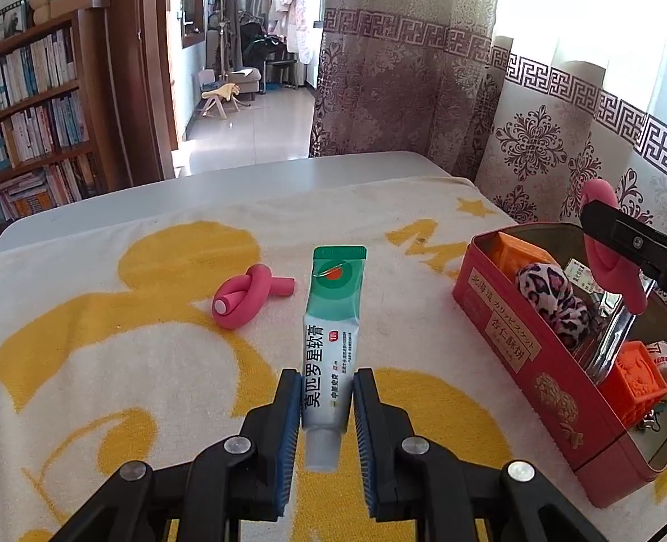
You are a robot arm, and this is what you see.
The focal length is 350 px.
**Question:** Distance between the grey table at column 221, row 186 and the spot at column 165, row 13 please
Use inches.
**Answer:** 82.9

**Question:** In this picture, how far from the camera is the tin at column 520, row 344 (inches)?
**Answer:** 8.8

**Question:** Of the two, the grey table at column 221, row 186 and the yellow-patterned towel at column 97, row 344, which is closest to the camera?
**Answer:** yellow-patterned towel

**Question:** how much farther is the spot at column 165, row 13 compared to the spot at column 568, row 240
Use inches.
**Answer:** 49.0

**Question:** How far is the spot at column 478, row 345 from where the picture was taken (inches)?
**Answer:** 10.2

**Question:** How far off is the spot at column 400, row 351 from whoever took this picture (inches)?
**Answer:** 10.0

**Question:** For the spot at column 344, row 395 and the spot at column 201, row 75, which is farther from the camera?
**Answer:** spot at column 201, row 75

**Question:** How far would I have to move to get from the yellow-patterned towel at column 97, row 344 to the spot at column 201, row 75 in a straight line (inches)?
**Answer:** 136.7

